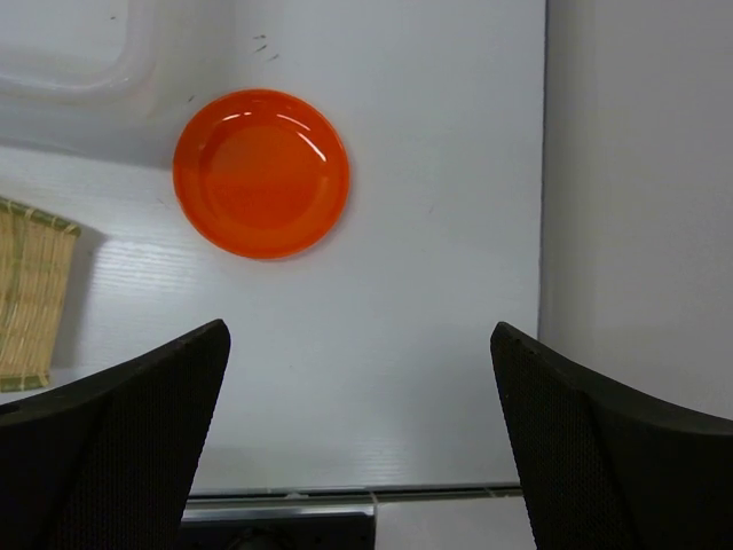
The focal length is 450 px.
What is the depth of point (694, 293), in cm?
31.3
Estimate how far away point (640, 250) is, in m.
0.36
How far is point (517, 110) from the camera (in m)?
0.46
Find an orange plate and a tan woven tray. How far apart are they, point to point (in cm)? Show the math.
Orange plate: at (260, 163), depth ≈ 40.3 cm
Tan woven tray: at (37, 240), depth ≈ 34.2 cm
Difference across the image ≈ 17.3 cm
Depth difference = 40.3 - 34.2 = 6.1 cm
Straight-line distance = sqrt(difference across the image^2 + depth difference^2) = sqrt(17.3^2 + 6.1^2) = 18.3 cm
